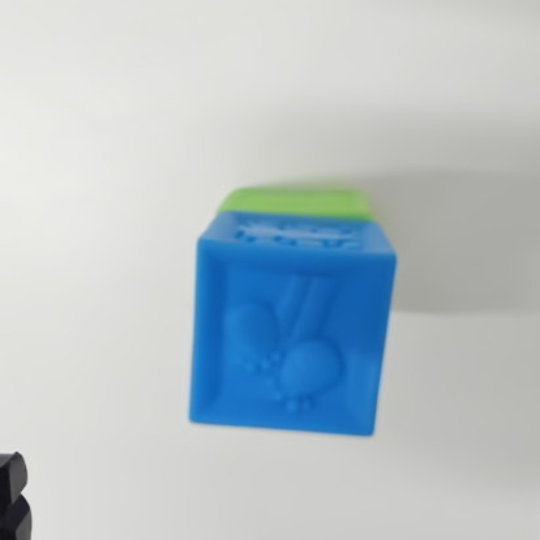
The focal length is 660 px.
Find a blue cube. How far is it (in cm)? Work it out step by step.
Pixel: (295, 288)
Opposite edges: (196, 315), (386, 329)
Span in the image = √((386 - 196)² + (329 - 315)²) = 191 px
Actual span ≈ 5.2 cm
Distance = focal length · actual span / span in the image = 660 · 5.2 / 191 = 18.0 cm
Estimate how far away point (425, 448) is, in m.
0.303
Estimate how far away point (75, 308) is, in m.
0.284
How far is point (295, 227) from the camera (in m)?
0.211
